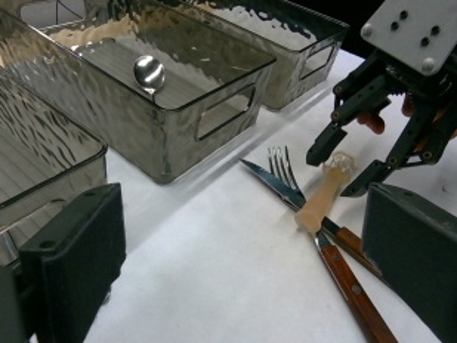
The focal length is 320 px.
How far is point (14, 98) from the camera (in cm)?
23.5
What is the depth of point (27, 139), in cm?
26.6
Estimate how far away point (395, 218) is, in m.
0.084
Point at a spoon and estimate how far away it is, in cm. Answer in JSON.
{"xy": [148, 65], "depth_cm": 36.0}
